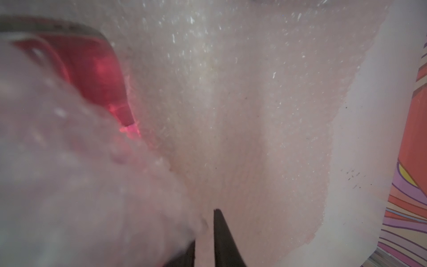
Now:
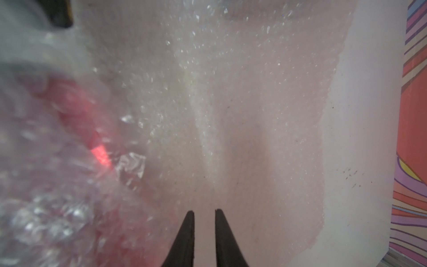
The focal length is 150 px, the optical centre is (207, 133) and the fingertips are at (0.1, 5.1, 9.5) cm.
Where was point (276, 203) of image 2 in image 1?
[282, 199]
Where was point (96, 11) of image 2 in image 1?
out of view
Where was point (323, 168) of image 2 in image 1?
[329, 167]
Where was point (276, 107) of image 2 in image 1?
[293, 102]
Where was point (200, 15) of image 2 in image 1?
out of view
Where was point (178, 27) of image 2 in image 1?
[204, 4]
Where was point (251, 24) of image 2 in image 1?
[282, 8]
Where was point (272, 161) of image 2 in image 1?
[282, 157]
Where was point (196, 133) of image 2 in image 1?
[212, 122]
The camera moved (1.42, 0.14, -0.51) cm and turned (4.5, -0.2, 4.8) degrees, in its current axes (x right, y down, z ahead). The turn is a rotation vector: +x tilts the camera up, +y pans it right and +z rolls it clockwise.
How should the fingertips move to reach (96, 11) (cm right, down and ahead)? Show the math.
Match in image 1: out of view, so can't triangulate
Estimated depth ≈ 9.5 cm
Right of the camera ≈ -7.1 cm
Down from the camera ≈ -7.2 cm
From the fingertips = (right, down, depth) - fingertips = (-7.1, -7.2, 9.5) - (0.1, 5.1, 9.5) = (-7.2, -12.3, 0.0) cm
Between the fingers? no
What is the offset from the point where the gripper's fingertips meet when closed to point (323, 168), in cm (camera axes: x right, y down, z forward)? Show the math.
Match in image 1: (329, 167)
Lens distortion: small
Without the rotation = (329, 167) rotated by (-4.5, 0.2, -4.8) degrees = (335, 169)
Shift in x = 335 - 323 = 12 px
Pixels from centre = 335 - 207 = 128 px
Depth = (focal length × move right - pixels from centre × move ahead) / shift = (150 × 1.42 - 128 × (-0.51)) / 12 = (213 - (-65.28)) / 12 = 278.28 / 12 = 23.2 cm
Right of the camera ≈ 18.0 cm
Down from the camera ≈ 5.1 cm
From the fingertips = (right, down, depth) - fingertips = (18.0, 5.1, 23.2) - (0.1, 5.1, 9.5) = (17.9, 0.0, 13.7) cm
Between the fingers? no
